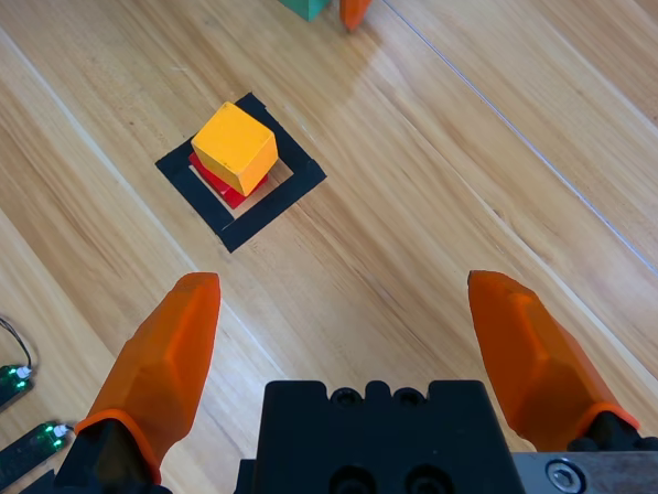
Operator: Give me the depth of the spot at (593,101).
Robot: Its depth is about 39 cm.
Operator: Give me the depth of the spot at (383,493).
Robot: Its depth is about 6 cm.
Operator: Give me the depth of the spot at (235,149).
Robot: Its depth is about 28 cm.
Operator: Give me the depth of the spot at (564,297).
Robot: Its depth is about 35 cm.
Operator: Give me the depth of the spot at (639,15).
Robot: Its depth is about 41 cm.
